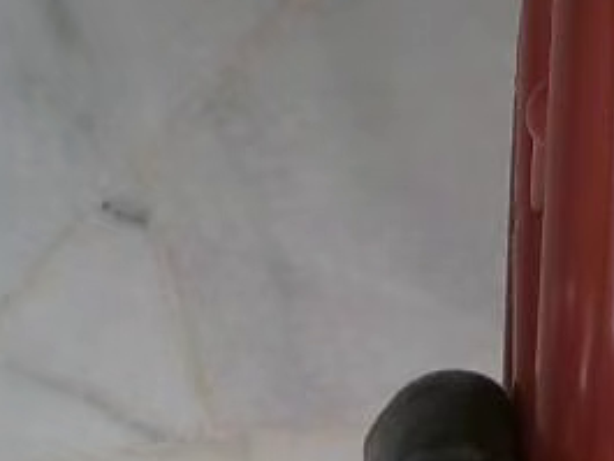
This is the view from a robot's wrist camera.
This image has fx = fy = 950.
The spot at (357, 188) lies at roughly 0.637 meters from the camera.
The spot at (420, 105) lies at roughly 0.629 meters from the camera.
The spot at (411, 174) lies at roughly 0.630 meters from the camera.
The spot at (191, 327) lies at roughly 0.658 meters from the camera.
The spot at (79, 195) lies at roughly 0.673 meters from the camera.
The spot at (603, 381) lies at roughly 0.062 meters from the camera.
